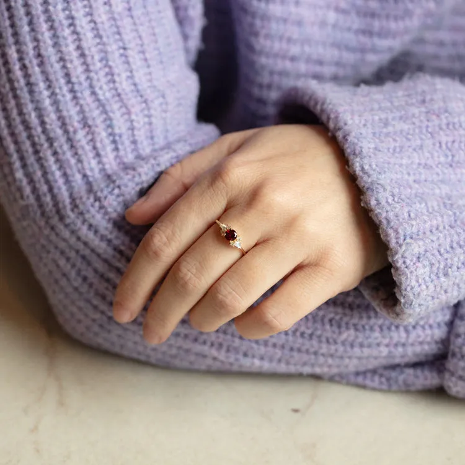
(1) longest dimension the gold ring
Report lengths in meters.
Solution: approximately 0.018 metres
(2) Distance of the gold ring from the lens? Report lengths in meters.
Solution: approximately 0.357 metres
